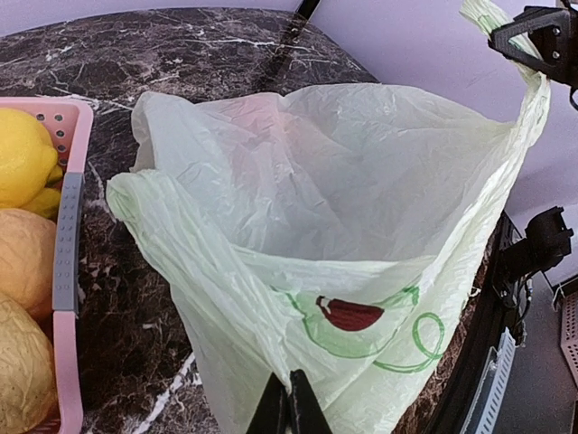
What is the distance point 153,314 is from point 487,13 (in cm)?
34.7

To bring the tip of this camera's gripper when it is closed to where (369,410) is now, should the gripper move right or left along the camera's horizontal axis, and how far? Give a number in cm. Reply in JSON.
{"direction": "right", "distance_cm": 2.9}

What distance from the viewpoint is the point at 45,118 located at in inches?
6.65

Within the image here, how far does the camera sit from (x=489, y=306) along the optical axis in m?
0.397

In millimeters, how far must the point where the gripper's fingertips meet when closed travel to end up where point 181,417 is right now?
140

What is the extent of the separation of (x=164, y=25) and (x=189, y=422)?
20.26 inches

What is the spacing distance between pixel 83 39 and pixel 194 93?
0.193 metres

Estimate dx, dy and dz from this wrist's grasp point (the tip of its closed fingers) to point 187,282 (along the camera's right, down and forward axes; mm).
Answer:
(-32, -34, 0)

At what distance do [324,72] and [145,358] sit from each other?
1.739 feet

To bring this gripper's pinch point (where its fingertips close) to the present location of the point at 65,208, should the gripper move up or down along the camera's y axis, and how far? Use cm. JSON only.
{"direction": "up", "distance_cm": 5.9}

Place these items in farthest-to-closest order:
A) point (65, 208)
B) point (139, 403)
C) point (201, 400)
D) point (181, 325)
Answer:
point (181, 325), point (201, 400), point (139, 403), point (65, 208)

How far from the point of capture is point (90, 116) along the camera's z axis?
0.171 metres

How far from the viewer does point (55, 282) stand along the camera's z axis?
0.117 m

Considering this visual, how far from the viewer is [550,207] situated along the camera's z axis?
54.0cm

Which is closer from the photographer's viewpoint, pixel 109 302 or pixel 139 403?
pixel 139 403

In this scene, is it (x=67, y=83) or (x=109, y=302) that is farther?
(x=67, y=83)

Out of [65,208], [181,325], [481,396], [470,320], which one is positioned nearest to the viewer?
[65,208]

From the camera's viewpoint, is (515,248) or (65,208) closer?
(65,208)

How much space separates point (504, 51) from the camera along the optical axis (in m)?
0.178

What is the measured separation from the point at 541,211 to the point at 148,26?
890mm

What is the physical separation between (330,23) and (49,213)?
0.808m

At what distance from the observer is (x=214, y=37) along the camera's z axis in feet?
1.437

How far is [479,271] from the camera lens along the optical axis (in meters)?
0.431

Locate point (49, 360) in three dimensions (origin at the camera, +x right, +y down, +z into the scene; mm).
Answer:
(-104, 63, 101)

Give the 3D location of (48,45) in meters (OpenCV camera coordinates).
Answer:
(-0.307, -0.227, 0.283)

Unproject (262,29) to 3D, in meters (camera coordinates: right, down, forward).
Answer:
(-0.037, -0.366, 0.526)

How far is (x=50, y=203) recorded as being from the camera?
0.177 m
